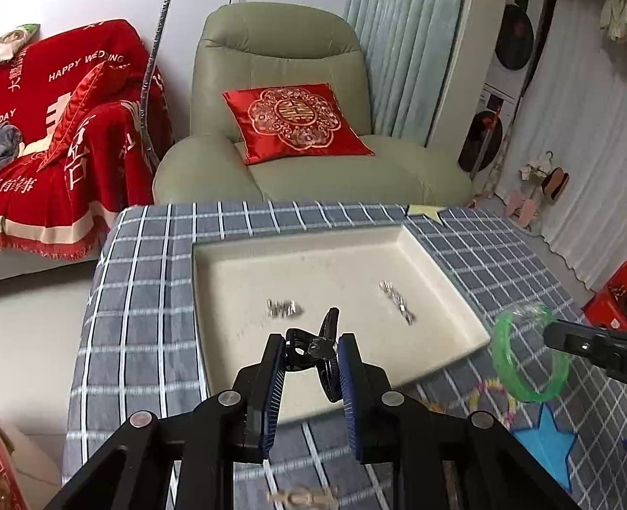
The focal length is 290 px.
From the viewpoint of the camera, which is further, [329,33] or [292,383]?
[329,33]

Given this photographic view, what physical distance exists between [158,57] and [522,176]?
2493mm

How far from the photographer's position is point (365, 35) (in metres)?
1.19

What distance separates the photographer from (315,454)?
195mm

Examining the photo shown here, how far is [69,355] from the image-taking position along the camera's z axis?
658 millimetres

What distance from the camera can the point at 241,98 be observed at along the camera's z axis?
2.972ft

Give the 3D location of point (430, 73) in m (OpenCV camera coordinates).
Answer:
(0.488, -0.764, 0.988)

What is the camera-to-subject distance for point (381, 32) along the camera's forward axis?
109.2 centimetres

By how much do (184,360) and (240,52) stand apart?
3.807 ft

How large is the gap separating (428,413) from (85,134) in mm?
862

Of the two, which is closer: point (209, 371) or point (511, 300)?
point (209, 371)

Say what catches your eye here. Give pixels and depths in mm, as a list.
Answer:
- checked counter (143, 275): 301 mm
- tray (233, 322): 277 mm
- black clip (319, 351): 118 mm

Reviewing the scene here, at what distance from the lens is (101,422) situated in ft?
0.56

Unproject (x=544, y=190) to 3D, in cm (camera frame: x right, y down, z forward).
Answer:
(168.5, -49.3, 162.6)

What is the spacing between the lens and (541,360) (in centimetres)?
29.1

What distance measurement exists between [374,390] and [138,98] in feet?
3.88

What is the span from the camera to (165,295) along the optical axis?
11.37 inches
